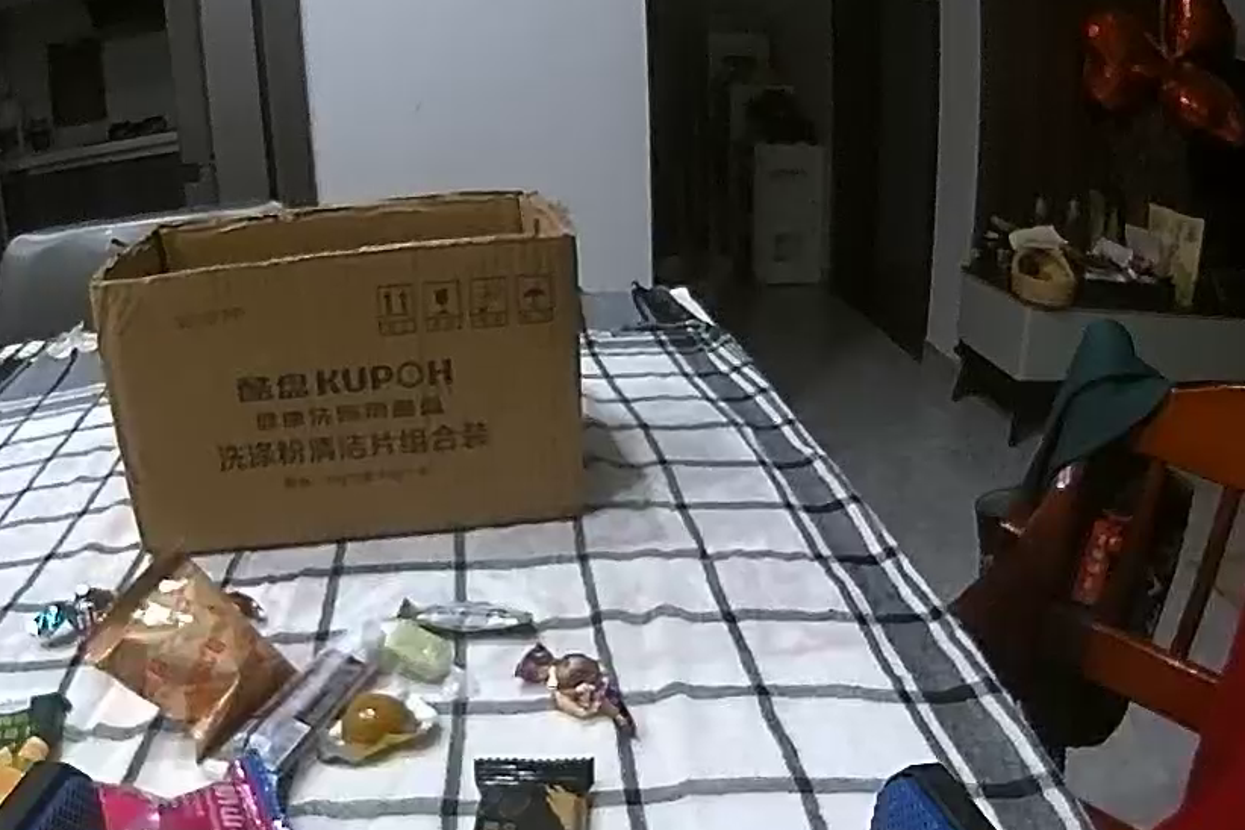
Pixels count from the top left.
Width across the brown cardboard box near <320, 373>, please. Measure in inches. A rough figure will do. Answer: about 9 inches
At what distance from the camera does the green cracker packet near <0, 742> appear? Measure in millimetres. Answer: about 326 millimetres
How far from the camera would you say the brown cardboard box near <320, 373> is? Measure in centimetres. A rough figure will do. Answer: about 44 centimetres
